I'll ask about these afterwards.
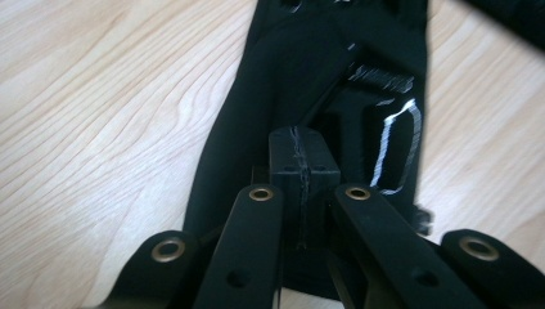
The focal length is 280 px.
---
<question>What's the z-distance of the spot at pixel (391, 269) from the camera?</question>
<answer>approximately 5.0cm</answer>
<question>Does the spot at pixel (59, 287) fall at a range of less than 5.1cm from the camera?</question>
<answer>no</answer>
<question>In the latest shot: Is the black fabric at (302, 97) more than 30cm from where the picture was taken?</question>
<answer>no</answer>
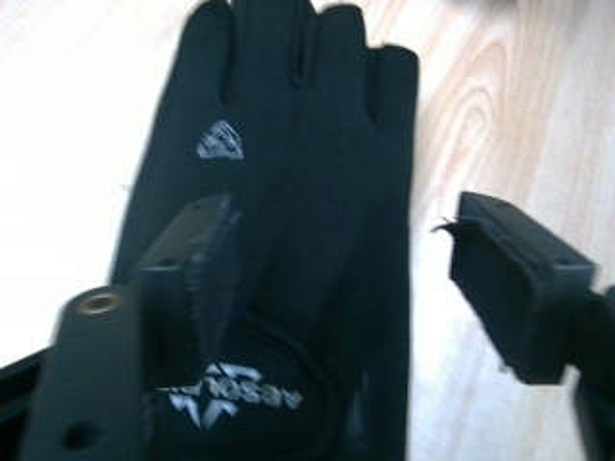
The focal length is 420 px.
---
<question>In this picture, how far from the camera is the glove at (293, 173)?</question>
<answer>approximately 17.1cm</answer>
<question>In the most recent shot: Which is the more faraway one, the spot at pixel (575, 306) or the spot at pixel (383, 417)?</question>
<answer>the spot at pixel (383, 417)</answer>
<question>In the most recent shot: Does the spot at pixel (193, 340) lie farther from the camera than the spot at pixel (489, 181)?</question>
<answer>no</answer>
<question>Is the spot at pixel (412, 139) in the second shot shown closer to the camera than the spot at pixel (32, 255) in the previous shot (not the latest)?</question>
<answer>no</answer>
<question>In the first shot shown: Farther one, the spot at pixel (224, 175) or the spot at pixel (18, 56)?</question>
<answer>the spot at pixel (18, 56)</answer>
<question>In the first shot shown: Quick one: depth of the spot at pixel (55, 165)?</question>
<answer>approximately 13.3cm</answer>
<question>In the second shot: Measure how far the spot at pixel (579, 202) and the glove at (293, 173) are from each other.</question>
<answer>approximately 13.3cm</answer>
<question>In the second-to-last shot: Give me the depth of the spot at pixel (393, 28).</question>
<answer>approximately 16.0cm</answer>
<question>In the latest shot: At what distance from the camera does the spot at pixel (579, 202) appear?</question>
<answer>approximately 18.9cm</answer>
